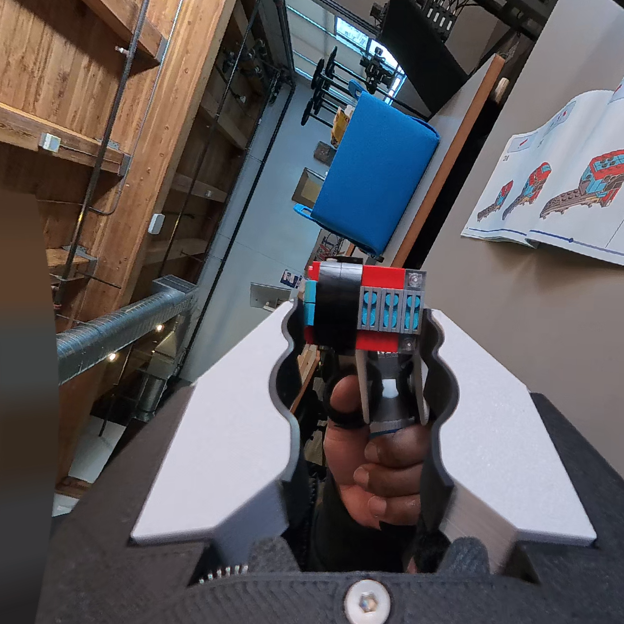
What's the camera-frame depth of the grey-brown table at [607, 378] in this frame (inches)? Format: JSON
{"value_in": 7.1}
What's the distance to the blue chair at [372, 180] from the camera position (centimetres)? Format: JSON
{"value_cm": 119.2}
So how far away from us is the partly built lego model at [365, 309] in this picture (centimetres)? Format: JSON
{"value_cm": 14.1}
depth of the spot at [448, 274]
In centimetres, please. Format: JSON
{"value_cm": 47.4}
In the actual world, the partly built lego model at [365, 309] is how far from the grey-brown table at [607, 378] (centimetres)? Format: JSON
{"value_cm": 14.8}
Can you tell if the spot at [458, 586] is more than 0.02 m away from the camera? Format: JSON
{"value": true}
